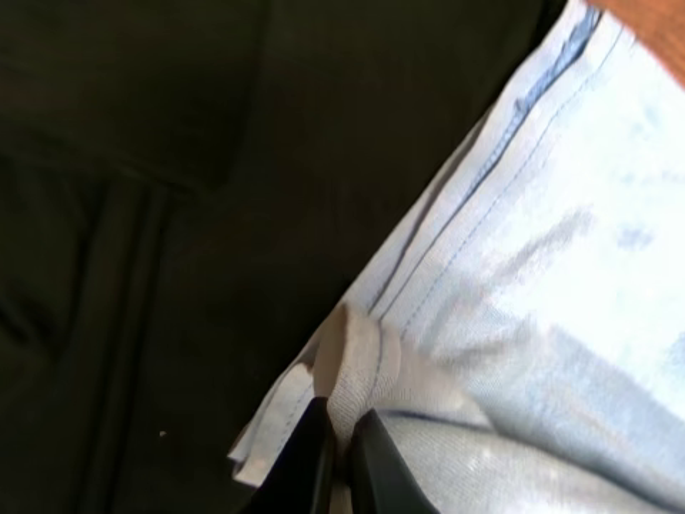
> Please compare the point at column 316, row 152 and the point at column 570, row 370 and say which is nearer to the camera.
the point at column 316, row 152
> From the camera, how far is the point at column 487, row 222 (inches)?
6.8 inches
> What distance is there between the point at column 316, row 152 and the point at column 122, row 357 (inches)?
3.8 inches
